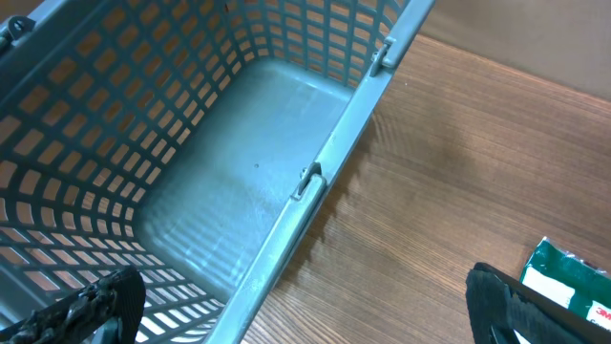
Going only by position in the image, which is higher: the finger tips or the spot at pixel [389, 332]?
In the image, the finger tips appear higher than the spot at pixel [389, 332].
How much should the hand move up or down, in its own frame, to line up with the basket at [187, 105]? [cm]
The TCP, moving up or down in the gripper frame to center on the basket at [187, 105], needs to go 3.8cm down.
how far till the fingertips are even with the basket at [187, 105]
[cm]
In the gripper's forward direction, the gap from the tips to the basket at [187, 105] measures 37.4cm.
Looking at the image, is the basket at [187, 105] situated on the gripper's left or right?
The lateral correction needed for the basket at [187, 105] is to the left.
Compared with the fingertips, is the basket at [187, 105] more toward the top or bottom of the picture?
The basket at [187, 105] is nearer the top of the picture than the fingertips.
